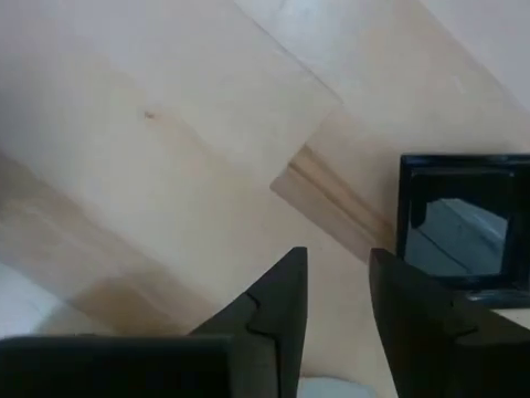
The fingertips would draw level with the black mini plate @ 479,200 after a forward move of 3.5 centimeters.
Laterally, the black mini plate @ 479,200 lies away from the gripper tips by 5.8 centimeters right.
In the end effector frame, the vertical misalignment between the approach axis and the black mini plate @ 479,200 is 0.8 centimeters up.
